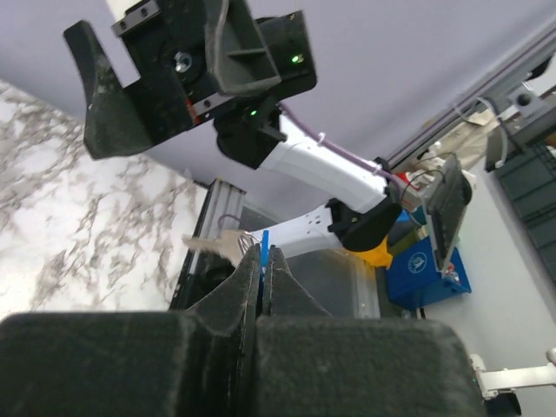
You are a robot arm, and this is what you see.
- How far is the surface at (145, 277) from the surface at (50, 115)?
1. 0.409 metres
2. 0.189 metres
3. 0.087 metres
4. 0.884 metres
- 1. 0.409 metres
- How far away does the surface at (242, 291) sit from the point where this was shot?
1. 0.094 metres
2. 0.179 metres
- 1. 0.094 metres
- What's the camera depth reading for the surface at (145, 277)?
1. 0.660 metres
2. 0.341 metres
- 1. 0.660 metres
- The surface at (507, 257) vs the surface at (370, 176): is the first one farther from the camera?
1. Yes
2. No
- 1. Yes
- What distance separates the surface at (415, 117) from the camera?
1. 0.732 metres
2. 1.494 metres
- 1. 0.732 metres
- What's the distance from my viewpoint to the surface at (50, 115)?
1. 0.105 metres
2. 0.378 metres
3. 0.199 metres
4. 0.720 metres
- 4. 0.720 metres
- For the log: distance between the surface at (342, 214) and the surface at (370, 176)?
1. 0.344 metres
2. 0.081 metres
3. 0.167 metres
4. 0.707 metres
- 2. 0.081 metres
